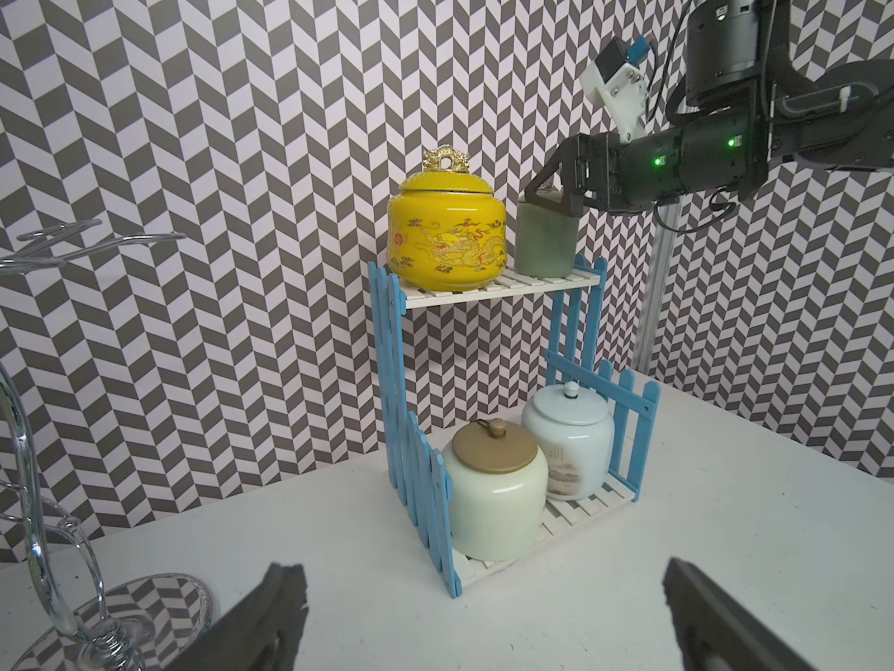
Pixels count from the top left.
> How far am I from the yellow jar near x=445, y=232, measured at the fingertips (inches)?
12 in
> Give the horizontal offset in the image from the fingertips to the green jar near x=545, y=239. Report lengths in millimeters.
right: 100 mm
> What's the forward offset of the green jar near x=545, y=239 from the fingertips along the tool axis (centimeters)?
42 cm
